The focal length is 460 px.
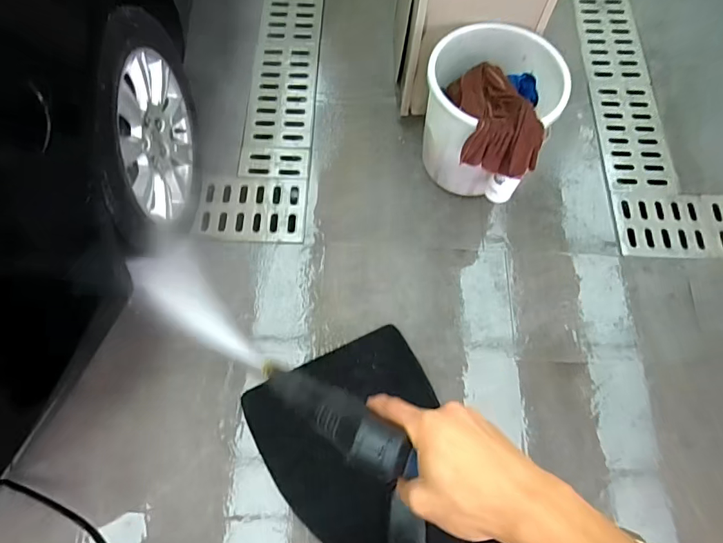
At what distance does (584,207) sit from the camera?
1.633m

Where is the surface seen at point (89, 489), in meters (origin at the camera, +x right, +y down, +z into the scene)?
(-0.748, 0.598, 1.268)

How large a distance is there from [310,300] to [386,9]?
1.200 meters

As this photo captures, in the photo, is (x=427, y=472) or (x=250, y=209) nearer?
(x=427, y=472)

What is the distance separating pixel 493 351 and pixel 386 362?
336 mm

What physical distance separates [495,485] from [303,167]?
4.862ft

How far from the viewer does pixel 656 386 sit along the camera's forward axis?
4.949ft

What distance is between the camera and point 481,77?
4.563 ft

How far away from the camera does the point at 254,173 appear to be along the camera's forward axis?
5.390 feet

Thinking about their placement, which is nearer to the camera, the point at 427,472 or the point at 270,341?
the point at 427,472

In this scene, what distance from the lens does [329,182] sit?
5.381 feet

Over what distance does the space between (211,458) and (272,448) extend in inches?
7.11

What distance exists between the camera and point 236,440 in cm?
130.4

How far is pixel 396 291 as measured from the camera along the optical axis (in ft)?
4.798

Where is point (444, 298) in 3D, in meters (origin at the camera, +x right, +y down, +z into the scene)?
(0.266, 0.088, 1.484)

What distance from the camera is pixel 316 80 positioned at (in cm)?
180.3

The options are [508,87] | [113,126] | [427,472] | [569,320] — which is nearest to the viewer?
[427,472]

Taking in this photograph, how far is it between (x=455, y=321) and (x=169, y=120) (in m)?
1.076

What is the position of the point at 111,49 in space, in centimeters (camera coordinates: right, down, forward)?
(-53.4, -47.3, 98.3)

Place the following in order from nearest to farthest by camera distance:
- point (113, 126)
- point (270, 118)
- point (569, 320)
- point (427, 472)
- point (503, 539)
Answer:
1. point (503, 539)
2. point (427, 472)
3. point (113, 126)
4. point (569, 320)
5. point (270, 118)

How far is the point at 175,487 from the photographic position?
128.6cm

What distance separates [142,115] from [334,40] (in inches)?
37.11
